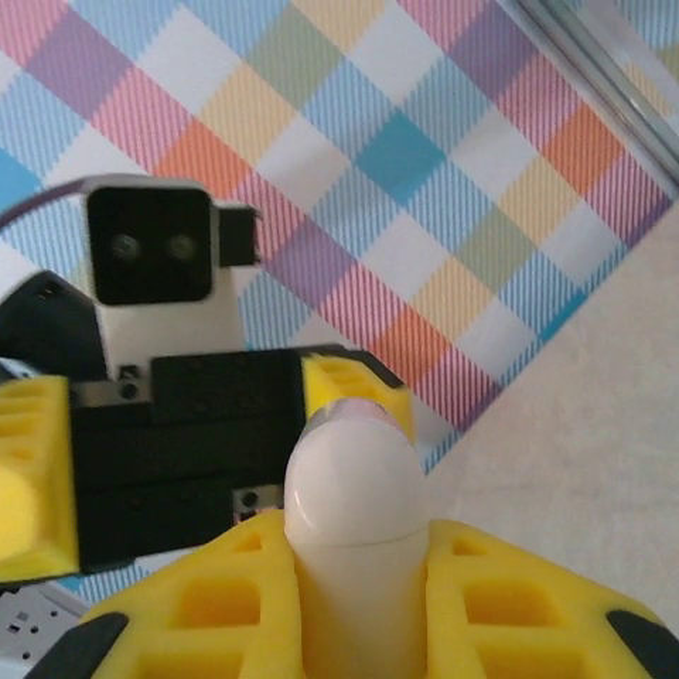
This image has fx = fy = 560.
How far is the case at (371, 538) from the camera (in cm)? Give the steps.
Real size ≈ 2.0 cm
Endpoints: (287, 538), (427, 538)
Size in the image = 427 - 287 = 140 px
Depth = focal length · real size / size in the image = 560 · 2.0 / 140 = 8.0 cm
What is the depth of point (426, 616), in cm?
6.2
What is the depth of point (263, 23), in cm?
65.0
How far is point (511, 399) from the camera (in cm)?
69.9
